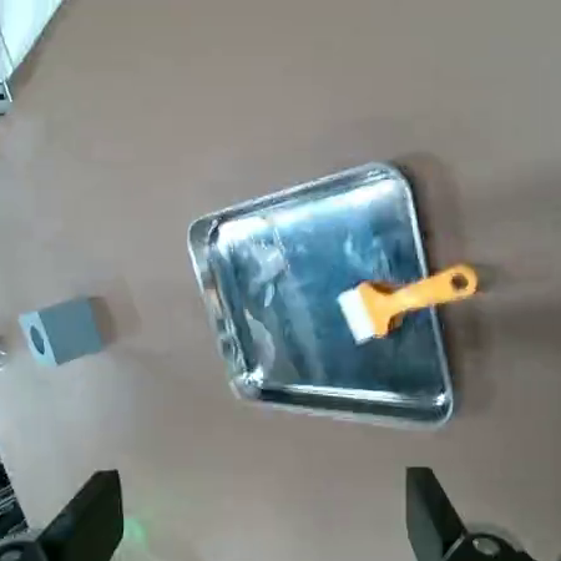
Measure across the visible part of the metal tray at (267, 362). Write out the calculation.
Physical size ≈ 20.8 cm
Opposite edges: (295, 186), (341, 417)
Size in pixels = √((341 − 295)² + (417 − 186)²) = 236 px
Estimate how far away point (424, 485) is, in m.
0.12
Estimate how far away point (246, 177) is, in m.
0.46
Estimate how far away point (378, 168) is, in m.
0.34
